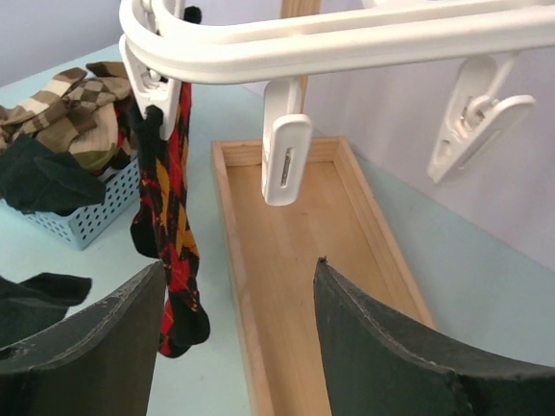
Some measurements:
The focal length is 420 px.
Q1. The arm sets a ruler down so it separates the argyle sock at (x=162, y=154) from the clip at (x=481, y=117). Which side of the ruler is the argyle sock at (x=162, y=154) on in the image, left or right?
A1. Left

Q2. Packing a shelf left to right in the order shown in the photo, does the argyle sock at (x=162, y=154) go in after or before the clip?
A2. Before

